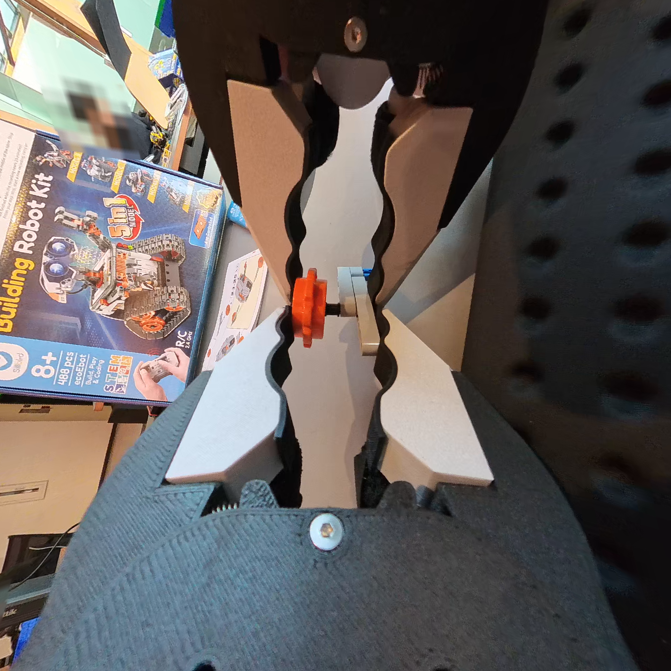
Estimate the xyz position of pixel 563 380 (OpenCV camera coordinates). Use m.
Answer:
(0.070, 0.014, 0.087)

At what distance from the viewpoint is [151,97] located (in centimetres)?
152.5

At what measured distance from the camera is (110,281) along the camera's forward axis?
14.22 inches

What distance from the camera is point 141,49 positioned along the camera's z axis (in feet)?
7.187

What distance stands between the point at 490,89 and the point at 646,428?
101 mm

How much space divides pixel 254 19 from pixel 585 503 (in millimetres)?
154

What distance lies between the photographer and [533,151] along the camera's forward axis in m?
0.106

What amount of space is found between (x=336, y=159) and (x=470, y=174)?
0.184m

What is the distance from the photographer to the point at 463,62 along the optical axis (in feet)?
0.249

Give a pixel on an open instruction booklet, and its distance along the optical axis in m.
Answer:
(239, 301), 0.344 m

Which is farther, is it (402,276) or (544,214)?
(402,276)

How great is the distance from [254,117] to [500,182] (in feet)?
0.316

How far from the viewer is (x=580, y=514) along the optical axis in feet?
0.258

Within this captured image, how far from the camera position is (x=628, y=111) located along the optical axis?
3.43 inches

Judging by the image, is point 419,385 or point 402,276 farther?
point 402,276

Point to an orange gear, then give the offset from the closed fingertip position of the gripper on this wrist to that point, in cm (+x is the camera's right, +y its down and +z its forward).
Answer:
[308, 308], offset (-1.1, 0.2, -2.8)

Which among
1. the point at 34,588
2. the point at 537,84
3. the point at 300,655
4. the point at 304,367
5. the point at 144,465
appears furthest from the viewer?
the point at 34,588

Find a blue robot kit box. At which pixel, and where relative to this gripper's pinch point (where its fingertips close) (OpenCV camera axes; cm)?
(101,276), offset (-29.7, -6.1, 20.6)

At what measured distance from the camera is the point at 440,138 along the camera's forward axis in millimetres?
90

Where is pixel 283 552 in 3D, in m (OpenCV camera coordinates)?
(-0.009, 0.037, 0.048)

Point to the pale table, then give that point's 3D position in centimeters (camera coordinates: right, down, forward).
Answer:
(337, 417), at (0.2, 5.4, 18.6)
